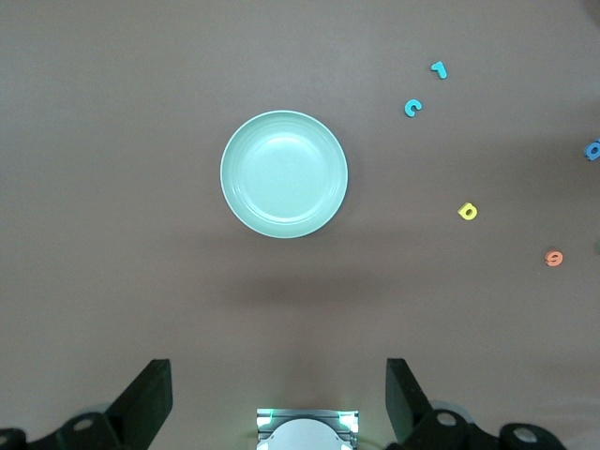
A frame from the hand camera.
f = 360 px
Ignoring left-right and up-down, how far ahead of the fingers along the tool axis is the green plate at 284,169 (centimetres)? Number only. 42.7
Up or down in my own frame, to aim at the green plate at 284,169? up
